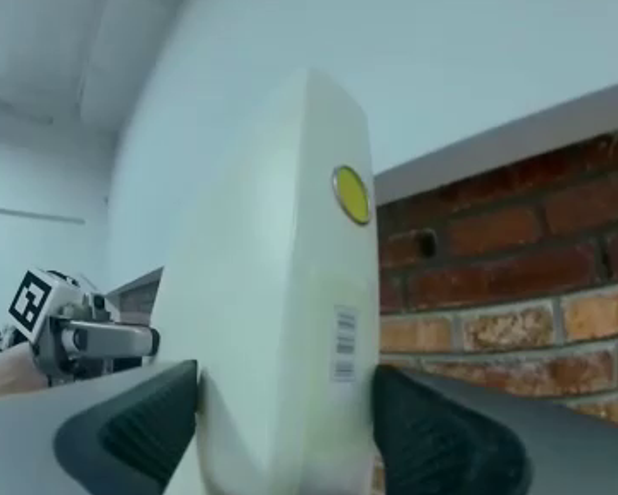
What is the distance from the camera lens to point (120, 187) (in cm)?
148.6

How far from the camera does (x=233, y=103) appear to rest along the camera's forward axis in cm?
45.5

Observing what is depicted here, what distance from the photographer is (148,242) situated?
79.1 centimetres

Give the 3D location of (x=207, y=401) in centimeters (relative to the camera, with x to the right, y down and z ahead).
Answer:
(-3.9, 6.2, 8.9)

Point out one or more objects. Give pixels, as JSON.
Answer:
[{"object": "round yellow sticker", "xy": [350, 194]}]

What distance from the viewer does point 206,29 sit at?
0.662 m

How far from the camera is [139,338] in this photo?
18.9cm

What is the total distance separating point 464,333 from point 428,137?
0.775 feet

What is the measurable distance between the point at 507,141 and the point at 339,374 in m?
0.234

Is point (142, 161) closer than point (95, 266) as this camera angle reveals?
Yes

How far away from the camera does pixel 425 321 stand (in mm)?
330

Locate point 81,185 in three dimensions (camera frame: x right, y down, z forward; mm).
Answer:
(-2198, -592, 1906)

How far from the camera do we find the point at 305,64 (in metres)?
0.323

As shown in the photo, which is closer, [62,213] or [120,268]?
[120,268]

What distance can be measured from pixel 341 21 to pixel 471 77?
214 millimetres

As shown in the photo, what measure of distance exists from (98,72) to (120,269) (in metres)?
1.698

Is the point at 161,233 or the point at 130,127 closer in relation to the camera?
the point at 161,233

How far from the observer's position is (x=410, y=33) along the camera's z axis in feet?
0.718
